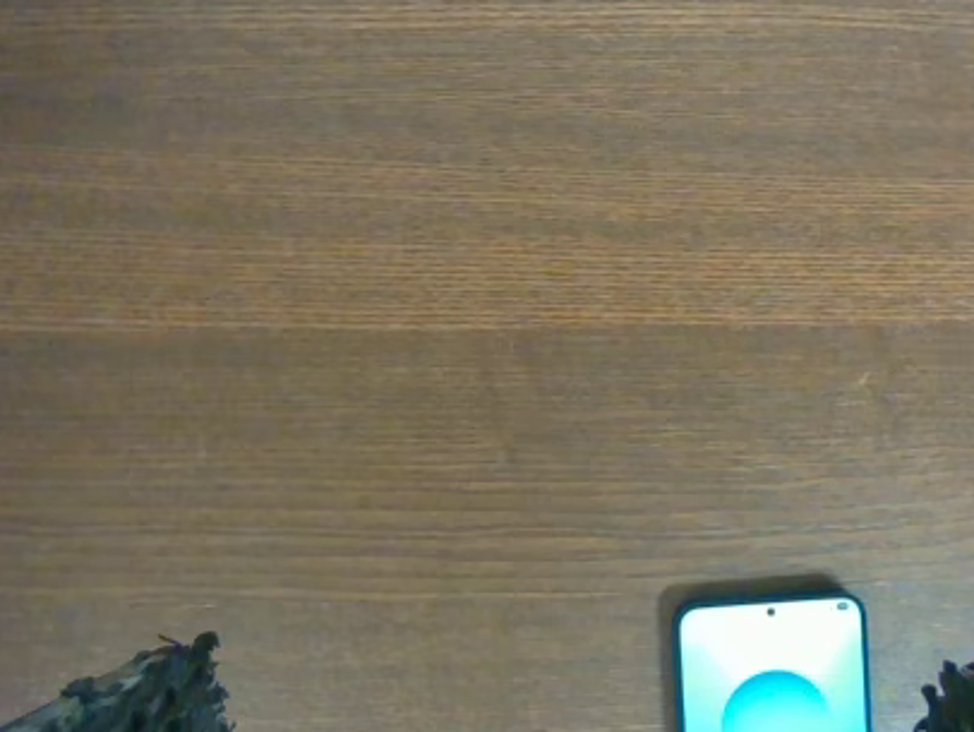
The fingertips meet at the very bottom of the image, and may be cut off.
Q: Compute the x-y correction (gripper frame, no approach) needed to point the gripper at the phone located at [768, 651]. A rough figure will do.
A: 0.07m right, 0.14m down.
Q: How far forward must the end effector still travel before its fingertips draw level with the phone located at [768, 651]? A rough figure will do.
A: About 0.16m.
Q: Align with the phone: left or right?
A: Right.
